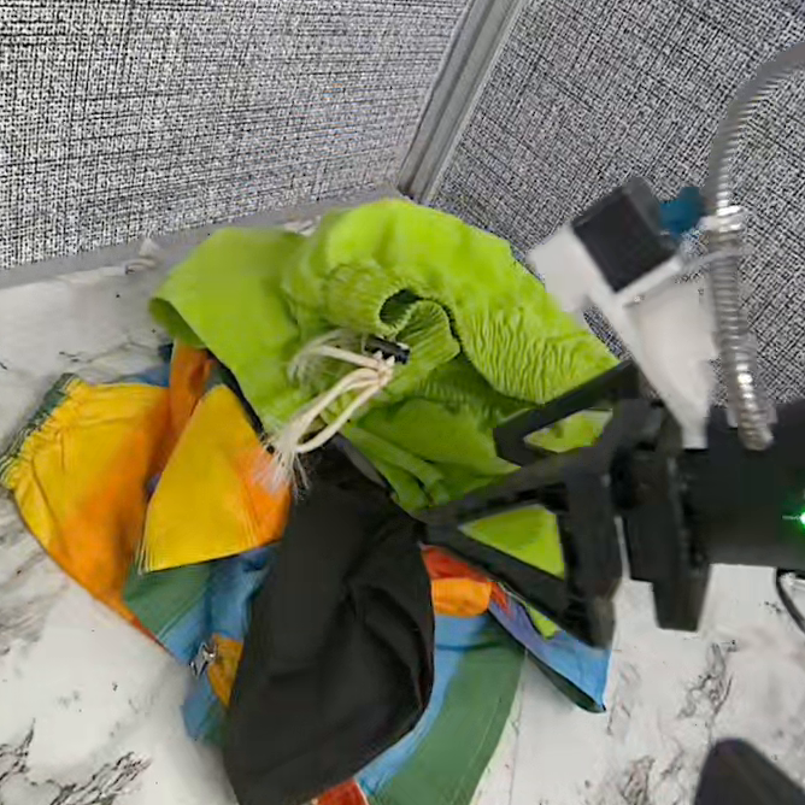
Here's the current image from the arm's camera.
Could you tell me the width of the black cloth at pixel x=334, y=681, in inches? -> 3.5 in
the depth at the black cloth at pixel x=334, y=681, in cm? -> 38.5 cm
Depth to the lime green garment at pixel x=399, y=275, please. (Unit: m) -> 0.481 m
